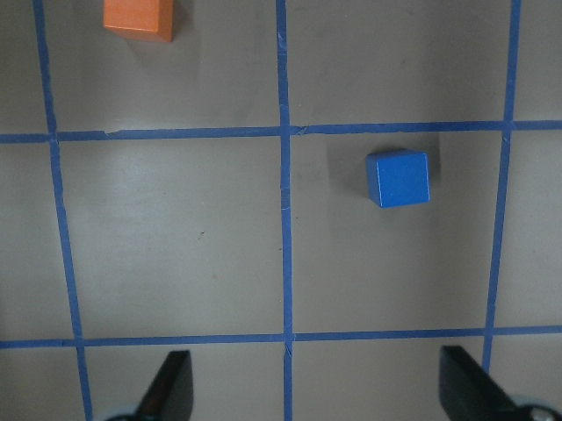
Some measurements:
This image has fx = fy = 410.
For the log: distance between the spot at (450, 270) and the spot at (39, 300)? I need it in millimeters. 474 mm
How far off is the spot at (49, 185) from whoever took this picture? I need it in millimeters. 442 mm
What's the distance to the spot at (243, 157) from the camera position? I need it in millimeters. 438 mm
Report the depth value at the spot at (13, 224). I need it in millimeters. 450 mm
